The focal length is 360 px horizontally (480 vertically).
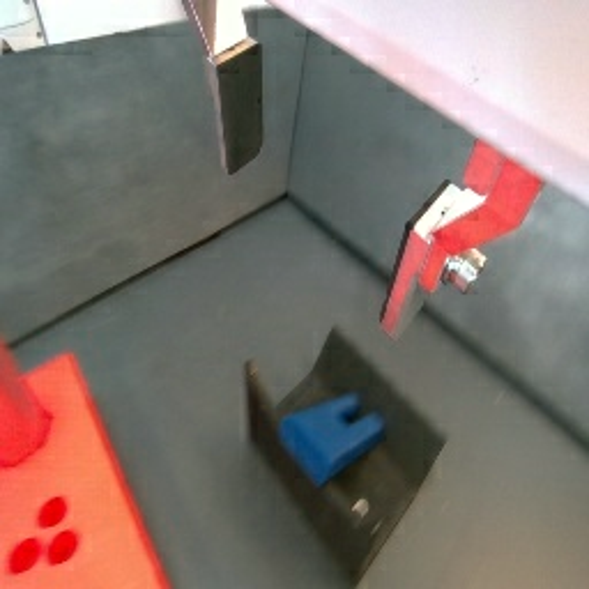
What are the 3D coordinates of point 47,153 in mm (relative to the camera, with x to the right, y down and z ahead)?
(-254, -114, 377)

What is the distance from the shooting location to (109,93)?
412mm

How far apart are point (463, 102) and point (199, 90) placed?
18.10 inches

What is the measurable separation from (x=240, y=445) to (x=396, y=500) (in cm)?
13.1

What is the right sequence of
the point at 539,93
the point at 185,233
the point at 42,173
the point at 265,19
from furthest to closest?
the point at 265,19, the point at 185,233, the point at 42,173, the point at 539,93

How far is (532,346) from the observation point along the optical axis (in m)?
0.35

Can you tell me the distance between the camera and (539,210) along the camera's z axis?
1.192 ft

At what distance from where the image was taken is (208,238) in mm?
467

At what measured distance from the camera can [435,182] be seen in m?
0.42

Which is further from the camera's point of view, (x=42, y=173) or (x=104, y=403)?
(x=42, y=173)

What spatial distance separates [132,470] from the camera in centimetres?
29.2

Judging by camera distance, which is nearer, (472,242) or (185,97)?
(472,242)

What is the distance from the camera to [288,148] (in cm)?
53.6

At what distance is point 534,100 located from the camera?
0.201ft

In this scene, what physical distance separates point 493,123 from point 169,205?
16.53 inches

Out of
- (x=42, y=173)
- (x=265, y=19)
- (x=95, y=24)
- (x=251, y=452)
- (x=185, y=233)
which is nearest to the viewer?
(x=251, y=452)

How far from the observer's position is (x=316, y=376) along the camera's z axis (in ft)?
1.13

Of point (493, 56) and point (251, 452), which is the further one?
point (251, 452)

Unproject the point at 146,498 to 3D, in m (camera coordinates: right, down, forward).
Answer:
(-0.111, 0.118, 0.280)

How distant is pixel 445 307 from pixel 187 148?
1.119 ft

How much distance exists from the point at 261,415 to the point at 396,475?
118mm

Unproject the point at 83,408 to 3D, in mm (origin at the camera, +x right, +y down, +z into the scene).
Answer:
(-151, 62, 265)

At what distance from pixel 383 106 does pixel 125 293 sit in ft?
1.21
